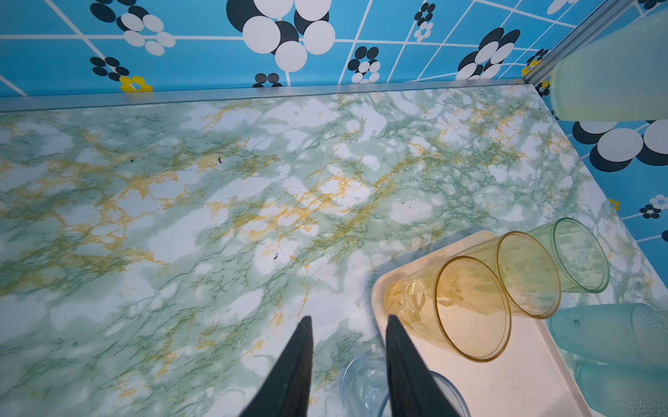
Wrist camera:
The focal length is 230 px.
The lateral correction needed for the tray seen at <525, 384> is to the right.
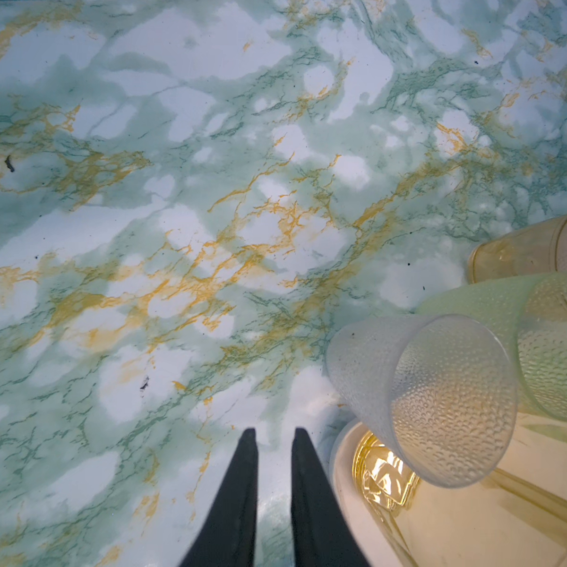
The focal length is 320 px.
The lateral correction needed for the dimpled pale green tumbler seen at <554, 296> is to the right.
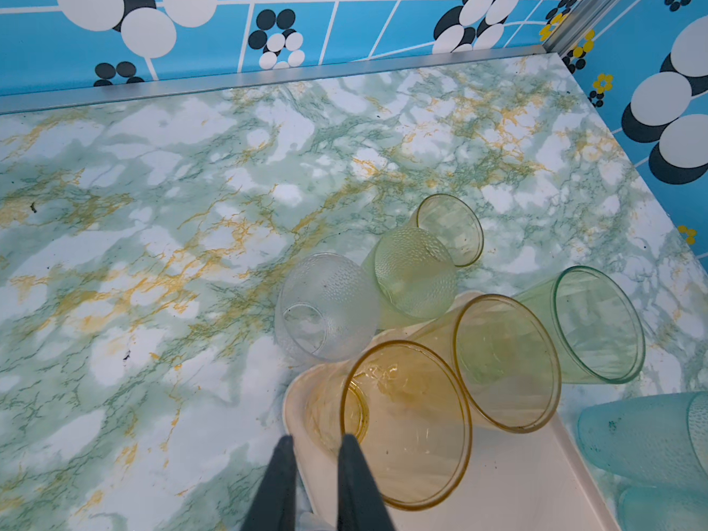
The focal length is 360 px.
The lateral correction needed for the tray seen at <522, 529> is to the right.
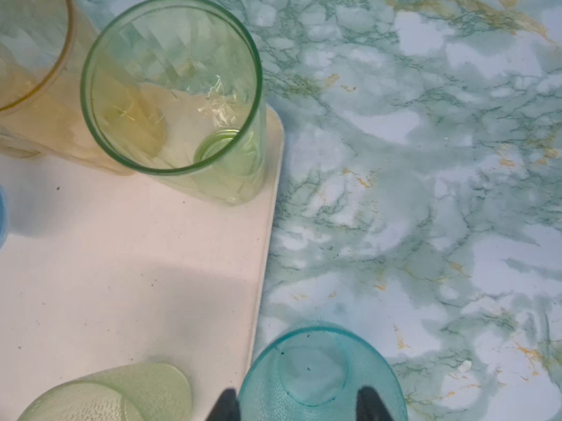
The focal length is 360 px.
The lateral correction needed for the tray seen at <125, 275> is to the left.
